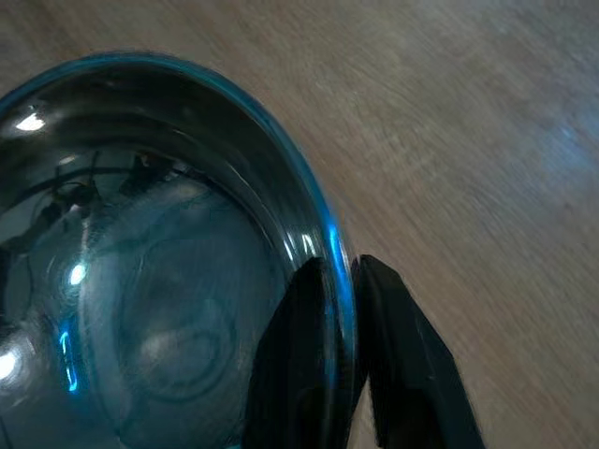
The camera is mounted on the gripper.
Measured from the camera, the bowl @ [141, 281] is 13.8 centimetres away.
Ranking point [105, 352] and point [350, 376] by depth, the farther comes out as point [105, 352].
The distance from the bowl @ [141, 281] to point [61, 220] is 4.0 centimetres.
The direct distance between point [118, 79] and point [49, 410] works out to 11.6 centimetres.
